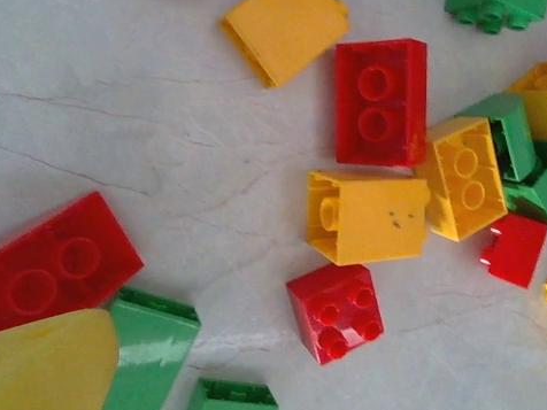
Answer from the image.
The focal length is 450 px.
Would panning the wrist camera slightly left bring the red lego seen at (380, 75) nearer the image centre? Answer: No
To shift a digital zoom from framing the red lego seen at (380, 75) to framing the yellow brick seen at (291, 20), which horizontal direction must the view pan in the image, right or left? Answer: Left
